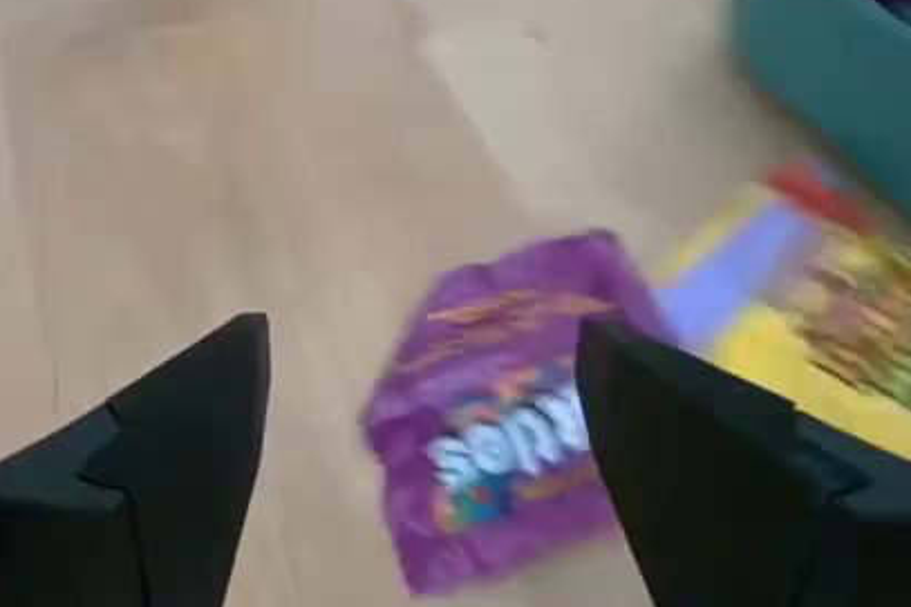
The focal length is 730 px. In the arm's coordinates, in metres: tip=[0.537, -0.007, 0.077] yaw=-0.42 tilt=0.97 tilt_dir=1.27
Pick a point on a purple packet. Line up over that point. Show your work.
Purple packet: at (511, 408)
Spot straight below the gripper: (454, 465)
Error right in the image ≈ 0.014 m
Error up in the image ≈ 0.012 m
Image right, in the arm's axes = (cos(yaw), sin(yaw)) = (cos(-0.42), sin(-0.42)) = (0.913, -0.408)
Image up, in the arm's axes = (-sin(yaw), cos(yaw)) = (0.408, 0.913)
Move = error right × image right + error up × image up = 0.014 × (0.913, -0.408) + 0.012 × (0.408, 0.913) = (0.018, 0.005) m
New position = tip + move = (0.537, -0.007) + (0.018, 0.005) = (0.555, -0.002) m
Length of the move = √(0.018² + 0.005²) = 0.019 m
Already lined up (within 0.02 m)? 0.019 < 0.02, so yes
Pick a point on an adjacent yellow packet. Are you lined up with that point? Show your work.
Adjacent yellow packet: at (860, 339)
Spot straight below the gripper: (454, 465)
Error right in the image ≈ 0.096 m
Error up in the image ≈ 0.024 m
Image right, in the arm's axes = (cos(yaw), sin(yaw)) = (cos(-0.42), sin(-0.42)) = (0.913, -0.408)
Image up, in the arm's axes = (-sin(yaw), cos(yaw)) = (0.408, 0.913)
Move = error right × image right + error up × image up = 0.096 × (0.913, -0.408) + 0.024 × (0.408, 0.913) = (0.097, -0.017) m
New position = tip + move = (0.537, -0.007) + (0.097, -0.017) = (0.634, -0.024) m
Length of the move = √(0.097² + (-0.017)²) = 0.098 m
Lined up (within 0.02 m)? 0.098 ≥ 0.02, so no
